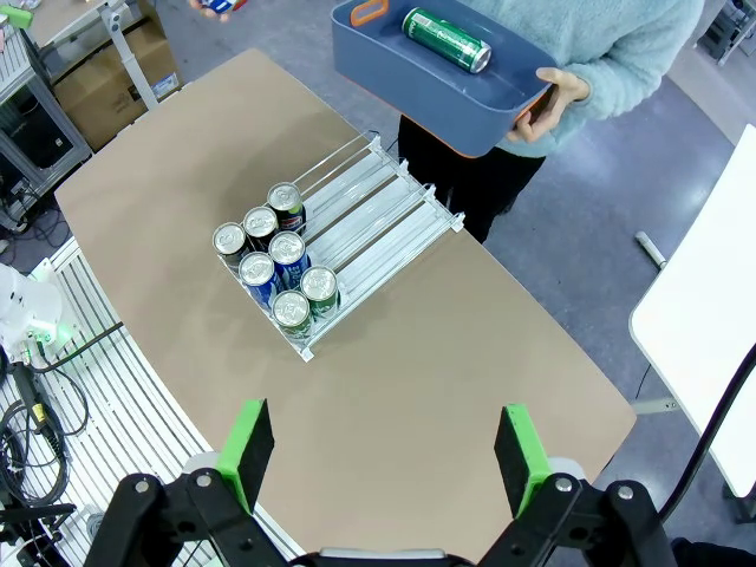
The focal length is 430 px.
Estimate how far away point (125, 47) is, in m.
1.349
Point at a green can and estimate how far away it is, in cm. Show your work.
Position in the image: (319, 284)
Edge pixels: (307, 298), (337, 285)
Size in pixels = √((337 − 307)² + (298 − 285)²) = 33 px
True size ≈ 4.4 cm
Depth = focal length × true size ÷ size in pixels = 430 × 4.4 ÷ 33 = 57.3 cm
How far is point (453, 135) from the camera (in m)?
0.533
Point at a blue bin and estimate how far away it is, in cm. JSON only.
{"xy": [466, 109], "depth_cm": 47.7}
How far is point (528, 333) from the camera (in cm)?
72.9
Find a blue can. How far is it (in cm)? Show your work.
Position in the image: (287, 251)
Edge pixels: (276, 264), (306, 254)
Size in pixels = √((306 − 276)² + (264 − 254)²) = 32 px
True size ≈ 4.5 cm
Depth = focal length × true size ÷ size in pixels = 430 × 4.5 ÷ 32 = 60.5 cm
